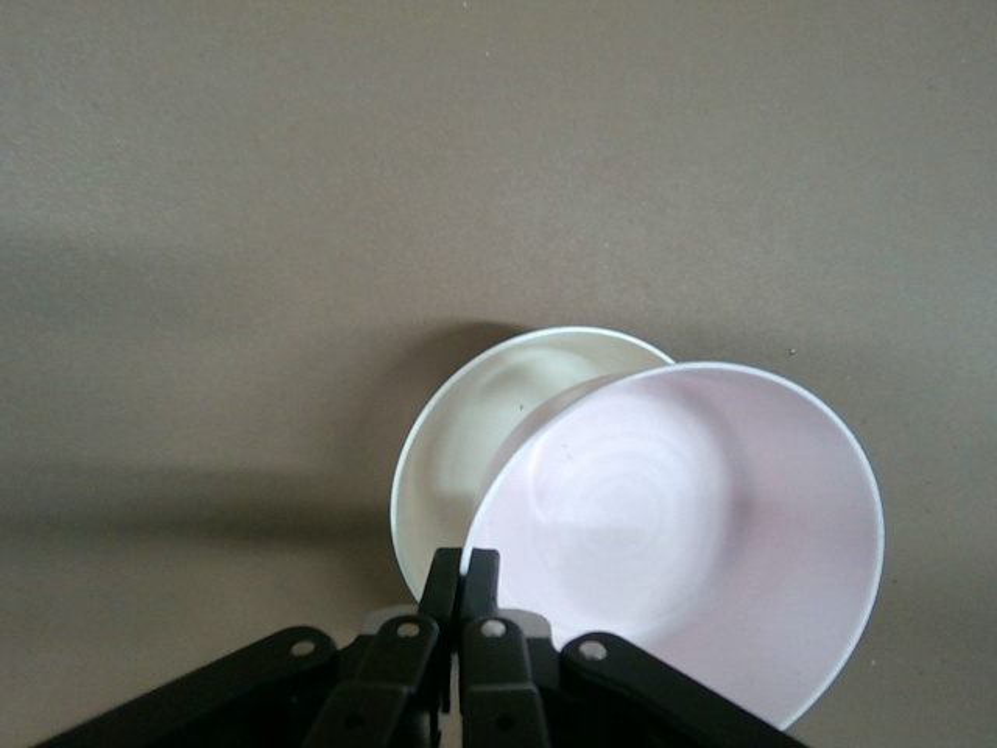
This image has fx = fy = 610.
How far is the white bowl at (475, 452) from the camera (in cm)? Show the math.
Real span ≈ 10.5 cm
Opposite edges: (392, 526), (605, 328)
Apparent span = √((605 − 392)² + (526 − 328)²) = 291 px
Depth = focal length × real span ÷ apparent span = 610 × 10.5 ÷ 291 = 22.0 cm
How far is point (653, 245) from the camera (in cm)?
23.7
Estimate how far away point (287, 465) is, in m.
0.218
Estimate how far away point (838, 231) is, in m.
0.257
